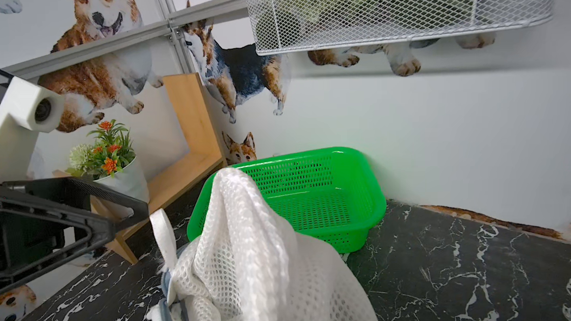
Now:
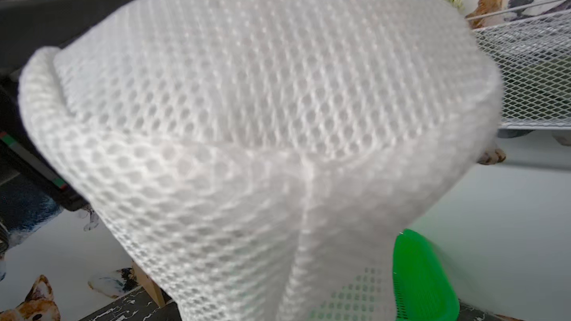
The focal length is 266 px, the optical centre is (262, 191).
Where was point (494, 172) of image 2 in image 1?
[409, 82]
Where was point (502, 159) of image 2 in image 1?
[418, 68]
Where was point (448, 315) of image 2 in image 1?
[377, 212]
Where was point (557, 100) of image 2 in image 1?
[447, 7]
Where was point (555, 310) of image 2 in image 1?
[461, 192]
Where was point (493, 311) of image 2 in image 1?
[418, 203]
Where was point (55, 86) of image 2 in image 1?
moved
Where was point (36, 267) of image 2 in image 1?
out of view
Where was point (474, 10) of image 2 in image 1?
out of view
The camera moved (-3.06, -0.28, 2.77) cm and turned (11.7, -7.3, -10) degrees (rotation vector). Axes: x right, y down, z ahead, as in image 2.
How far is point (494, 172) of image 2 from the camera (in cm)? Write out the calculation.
Same point in image 1: (409, 82)
Lens distortion: small, but non-square pixels can throw off triangulation
Depth ≈ 44.2 cm
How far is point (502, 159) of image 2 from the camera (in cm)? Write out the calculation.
Same point in image 1: (418, 68)
Lens distortion: small, but non-square pixels can throw off triangulation
Depth ≈ 42.8 cm
